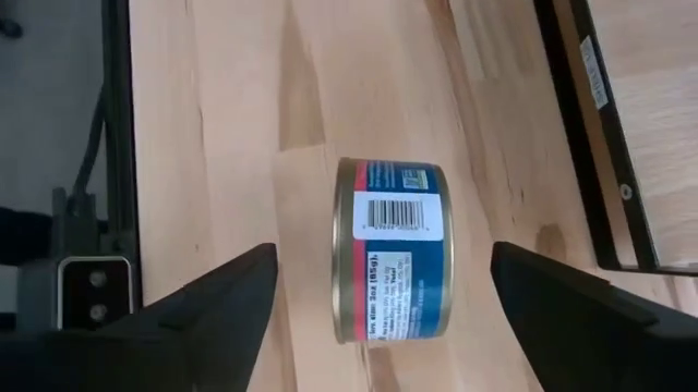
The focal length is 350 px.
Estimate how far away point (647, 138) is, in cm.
15.7
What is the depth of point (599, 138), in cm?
19.8
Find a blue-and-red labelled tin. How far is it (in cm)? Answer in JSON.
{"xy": [394, 222], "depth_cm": 12.9}
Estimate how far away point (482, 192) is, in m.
0.206
